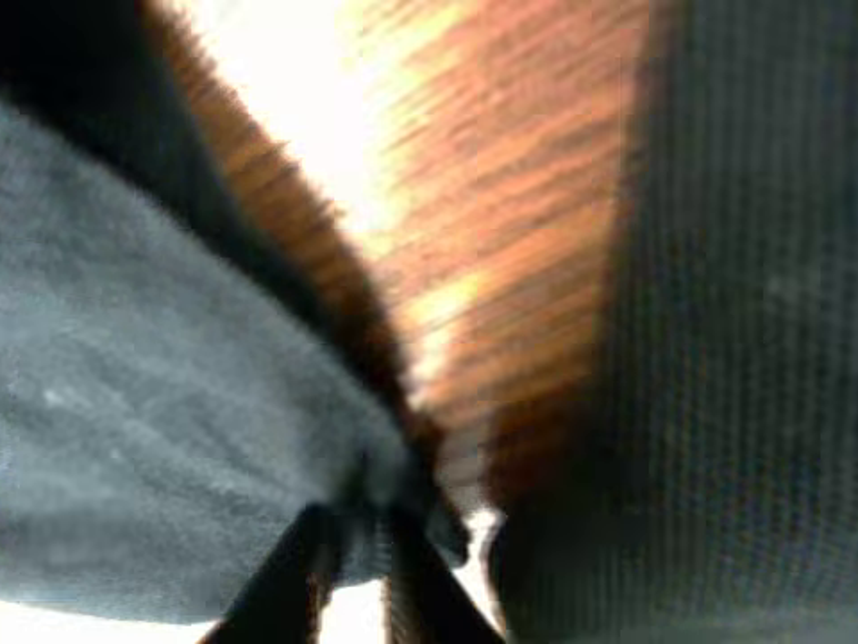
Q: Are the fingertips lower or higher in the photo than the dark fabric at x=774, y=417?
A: In the photo, the fingertips appear lower than the dark fabric at x=774, y=417.
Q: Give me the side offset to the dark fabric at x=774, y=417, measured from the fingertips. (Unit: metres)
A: Just about 0.041 m to the right.
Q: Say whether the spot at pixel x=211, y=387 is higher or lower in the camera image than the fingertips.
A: In the camera image, the spot at pixel x=211, y=387 appears higher than the fingertips.
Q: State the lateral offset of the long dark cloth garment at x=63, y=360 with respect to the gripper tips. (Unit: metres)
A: It's 0.041 m to the left.
